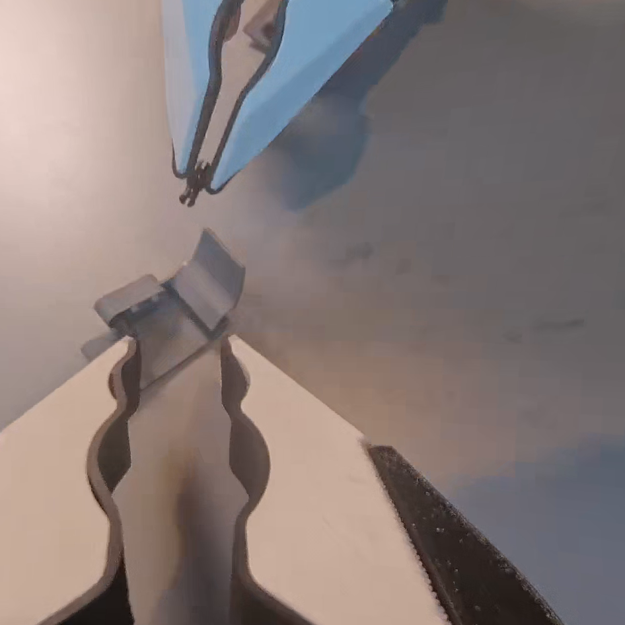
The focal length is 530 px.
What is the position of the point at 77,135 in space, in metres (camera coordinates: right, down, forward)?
(-0.091, -0.067, 0.203)

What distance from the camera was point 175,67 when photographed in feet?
0.515

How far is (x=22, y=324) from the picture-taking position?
165 mm

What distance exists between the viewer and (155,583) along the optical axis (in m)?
0.138

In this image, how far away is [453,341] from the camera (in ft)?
0.625

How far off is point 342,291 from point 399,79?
0.316 feet

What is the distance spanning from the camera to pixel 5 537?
0.066 metres

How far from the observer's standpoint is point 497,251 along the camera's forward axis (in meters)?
0.209

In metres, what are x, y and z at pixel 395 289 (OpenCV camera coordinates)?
(0.026, -0.006, 0.196)

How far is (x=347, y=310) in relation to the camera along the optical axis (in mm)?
189

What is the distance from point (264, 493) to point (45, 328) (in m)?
0.118

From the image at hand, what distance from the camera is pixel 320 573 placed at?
2.78 inches

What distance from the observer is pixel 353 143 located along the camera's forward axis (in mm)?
221

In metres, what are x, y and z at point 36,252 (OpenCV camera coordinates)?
(-0.098, -0.022, 0.178)
